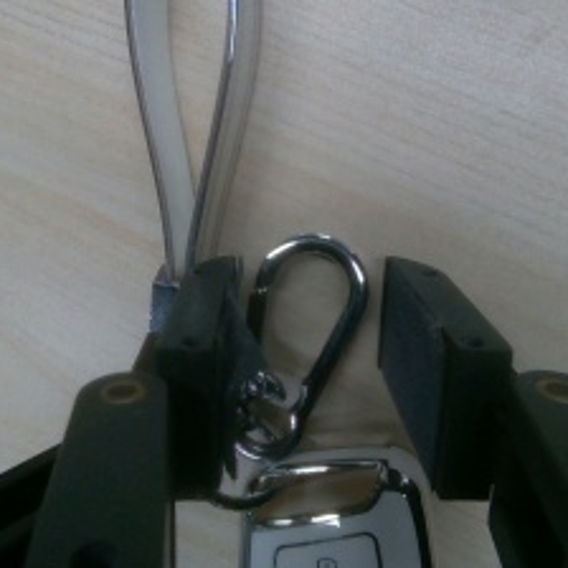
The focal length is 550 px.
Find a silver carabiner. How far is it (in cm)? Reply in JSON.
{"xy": [310, 386], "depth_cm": 11.5}
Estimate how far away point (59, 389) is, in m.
0.130
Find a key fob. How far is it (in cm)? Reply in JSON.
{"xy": [341, 521], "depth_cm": 11.1}
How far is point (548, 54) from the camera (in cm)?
9.9
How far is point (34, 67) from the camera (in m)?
0.119
